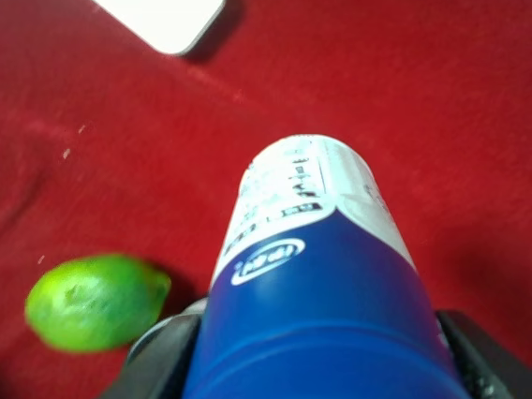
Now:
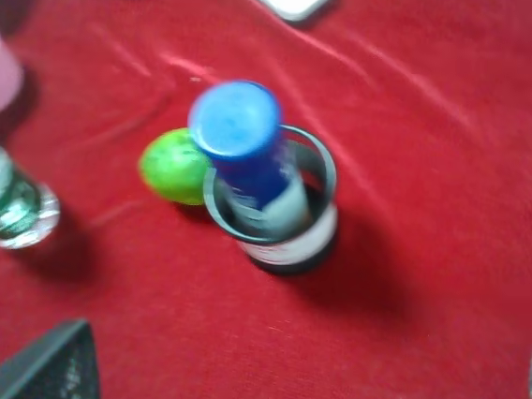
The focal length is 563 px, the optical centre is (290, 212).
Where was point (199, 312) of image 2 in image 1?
out of view
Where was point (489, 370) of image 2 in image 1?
out of view
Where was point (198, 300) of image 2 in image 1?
out of view
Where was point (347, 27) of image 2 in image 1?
[257, 54]
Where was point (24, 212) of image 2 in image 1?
out of view
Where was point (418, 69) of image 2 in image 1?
[355, 114]
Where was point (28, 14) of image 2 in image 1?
out of view
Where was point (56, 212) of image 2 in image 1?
out of view
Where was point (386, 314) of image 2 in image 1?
out of view
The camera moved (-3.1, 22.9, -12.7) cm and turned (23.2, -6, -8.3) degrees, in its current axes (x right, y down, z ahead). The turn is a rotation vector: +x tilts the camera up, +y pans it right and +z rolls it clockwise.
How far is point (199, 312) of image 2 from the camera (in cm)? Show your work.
In image 1: out of view, so can't triangulate
Estimated depth ≈ 45.4 cm
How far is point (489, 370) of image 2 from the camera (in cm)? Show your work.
In image 1: out of view, so can't triangulate
Estimated depth ≈ 41.0 cm
